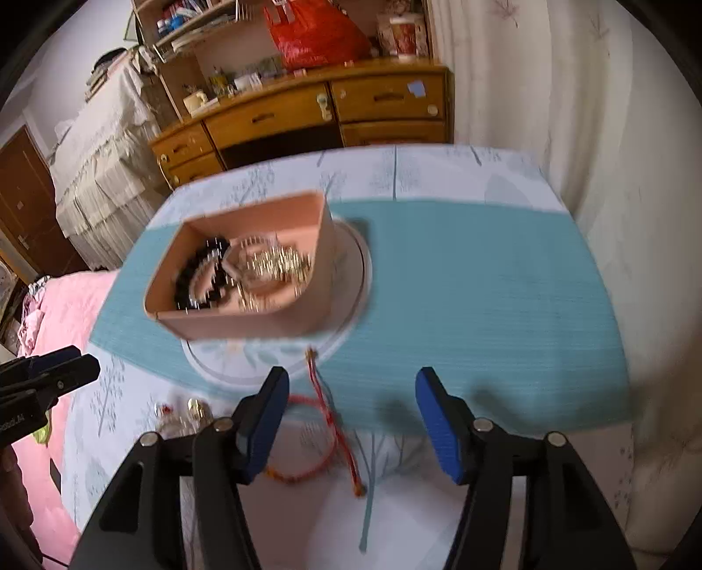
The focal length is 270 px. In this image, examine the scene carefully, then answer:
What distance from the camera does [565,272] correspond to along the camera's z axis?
191 mm

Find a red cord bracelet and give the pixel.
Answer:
[327, 443]

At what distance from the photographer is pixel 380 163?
32.6 centimetres

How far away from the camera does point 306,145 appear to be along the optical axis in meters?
0.879

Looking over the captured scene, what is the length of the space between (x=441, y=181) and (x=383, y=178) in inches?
2.79

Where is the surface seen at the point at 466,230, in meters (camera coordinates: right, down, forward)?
(0.110, -0.068, 0.236)

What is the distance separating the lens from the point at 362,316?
207 mm

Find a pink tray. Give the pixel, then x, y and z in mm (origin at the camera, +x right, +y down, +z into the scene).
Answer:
(263, 322), at (-63, 15, 185)

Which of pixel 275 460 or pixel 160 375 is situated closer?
pixel 275 460

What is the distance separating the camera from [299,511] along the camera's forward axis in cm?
13.5

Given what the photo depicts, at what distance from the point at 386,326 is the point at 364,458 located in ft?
0.316

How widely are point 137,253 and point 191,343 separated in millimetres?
276

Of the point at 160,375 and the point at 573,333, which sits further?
the point at 160,375

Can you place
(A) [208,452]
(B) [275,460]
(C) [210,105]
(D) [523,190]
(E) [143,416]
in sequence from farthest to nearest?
1. (C) [210,105]
2. (D) [523,190]
3. (E) [143,416]
4. (B) [275,460]
5. (A) [208,452]

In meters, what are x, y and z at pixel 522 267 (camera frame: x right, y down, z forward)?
(0.151, -0.031, 0.203)

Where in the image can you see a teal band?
[483, 307]

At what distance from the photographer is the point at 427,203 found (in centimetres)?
26.6

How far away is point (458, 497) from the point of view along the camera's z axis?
4.89 inches

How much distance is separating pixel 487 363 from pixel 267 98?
3.039ft

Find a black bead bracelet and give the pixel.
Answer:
(193, 274)

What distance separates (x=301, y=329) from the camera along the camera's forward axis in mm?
199
